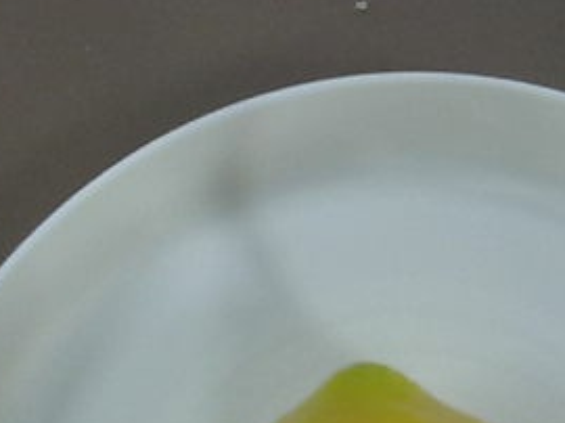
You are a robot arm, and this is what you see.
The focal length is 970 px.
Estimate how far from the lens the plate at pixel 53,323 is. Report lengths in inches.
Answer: Approximately 7.0 in
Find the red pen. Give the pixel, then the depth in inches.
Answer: I don't see the red pen anywhere in the frame.
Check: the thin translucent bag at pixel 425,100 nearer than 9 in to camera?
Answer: The camera can't see the thin translucent bag from here.
